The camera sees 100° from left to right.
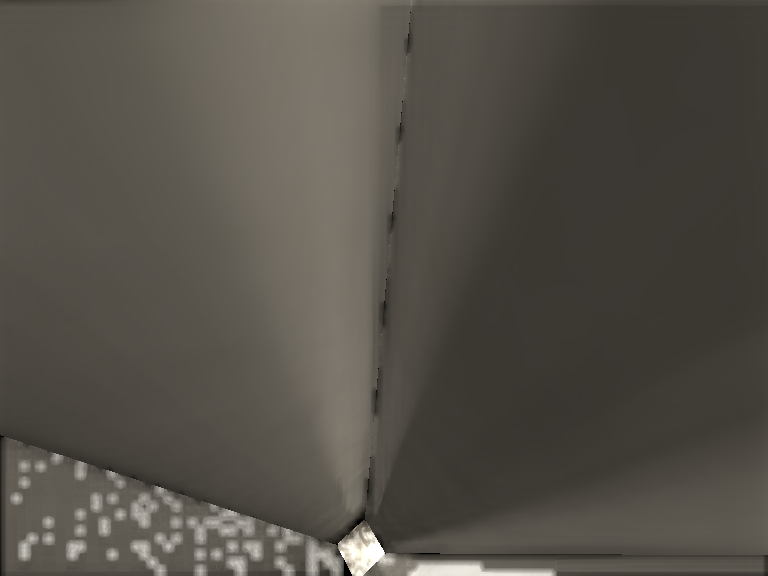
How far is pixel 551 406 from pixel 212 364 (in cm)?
9.0

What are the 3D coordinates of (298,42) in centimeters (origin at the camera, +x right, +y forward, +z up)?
(-1.4, 5.2, 4.0)

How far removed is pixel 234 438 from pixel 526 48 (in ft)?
0.48

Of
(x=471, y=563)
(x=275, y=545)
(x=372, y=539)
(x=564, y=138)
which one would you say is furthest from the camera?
(x=372, y=539)

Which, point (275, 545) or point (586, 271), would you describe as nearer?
point (586, 271)

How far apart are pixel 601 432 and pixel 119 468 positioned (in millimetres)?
129

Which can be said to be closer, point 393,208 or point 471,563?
point 393,208

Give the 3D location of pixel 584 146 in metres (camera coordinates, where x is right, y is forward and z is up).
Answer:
(0.030, 0.047, 0.021)

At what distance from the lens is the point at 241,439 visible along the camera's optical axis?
13.1cm

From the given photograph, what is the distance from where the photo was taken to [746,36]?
32 millimetres

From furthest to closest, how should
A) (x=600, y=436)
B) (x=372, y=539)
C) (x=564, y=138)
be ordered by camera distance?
(x=372, y=539)
(x=600, y=436)
(x=564, y=138)

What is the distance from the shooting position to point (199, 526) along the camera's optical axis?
129 millimetres

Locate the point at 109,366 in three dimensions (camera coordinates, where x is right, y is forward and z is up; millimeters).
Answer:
(-60, 70, -17)

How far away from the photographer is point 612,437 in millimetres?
67

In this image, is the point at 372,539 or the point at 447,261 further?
the point at 372,539

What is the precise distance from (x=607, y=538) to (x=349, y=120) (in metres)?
0.12

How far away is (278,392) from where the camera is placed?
0.12 m

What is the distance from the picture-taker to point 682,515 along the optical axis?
0.204 ft

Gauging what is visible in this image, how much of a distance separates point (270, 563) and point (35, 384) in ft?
0.66

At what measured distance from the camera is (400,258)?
4.12 inches

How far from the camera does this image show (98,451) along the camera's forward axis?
0.277ft

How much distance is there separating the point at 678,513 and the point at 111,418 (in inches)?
5.01

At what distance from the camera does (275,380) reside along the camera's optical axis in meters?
0.12
